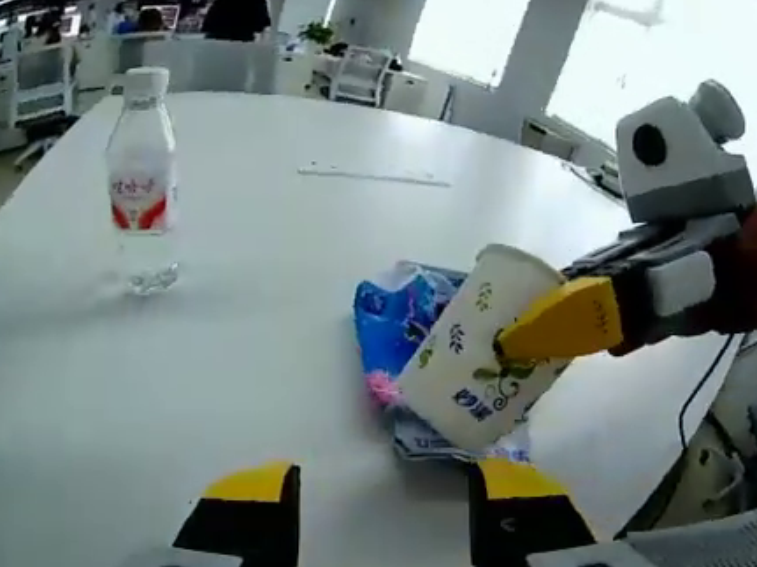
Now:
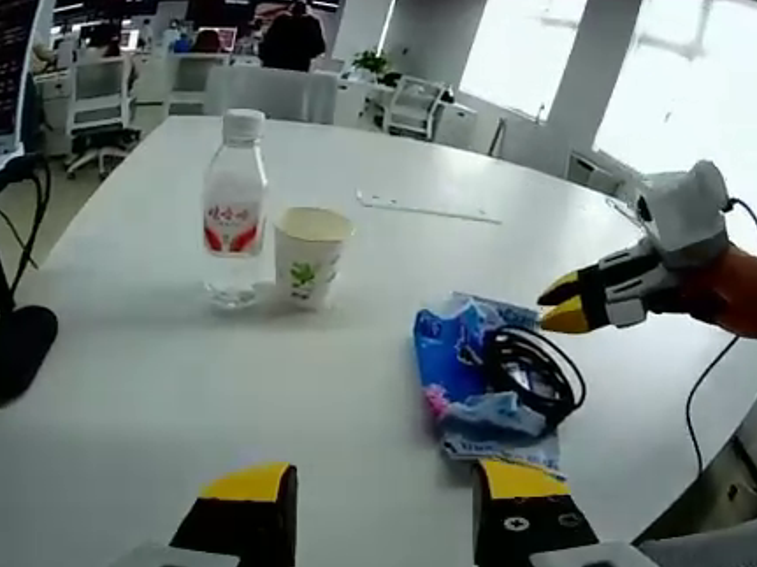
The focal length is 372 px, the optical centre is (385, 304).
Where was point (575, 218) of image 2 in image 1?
[528, 181]
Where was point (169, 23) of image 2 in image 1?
[114, 7]
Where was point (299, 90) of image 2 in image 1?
[242, 62]
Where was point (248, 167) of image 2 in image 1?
[151, 131]
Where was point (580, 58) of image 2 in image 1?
[533, 25]
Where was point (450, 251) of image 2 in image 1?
[396, 217]
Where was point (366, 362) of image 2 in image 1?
[301, 347]
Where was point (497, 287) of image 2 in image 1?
[447, 253]
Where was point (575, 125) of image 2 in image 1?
[527, 91]
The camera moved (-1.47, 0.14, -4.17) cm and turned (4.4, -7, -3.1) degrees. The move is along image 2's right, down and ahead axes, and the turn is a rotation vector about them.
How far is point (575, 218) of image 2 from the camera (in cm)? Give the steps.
Match in image 1: (528, 181)
Lens distortion: too large to triangulate
Depth by eye ≈ 91.9 cm
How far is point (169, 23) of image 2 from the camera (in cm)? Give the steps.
Match in image 1: (114, 7)
Lens distortion: too large to triangulate
Depth by eye ≈ 254.6 cm
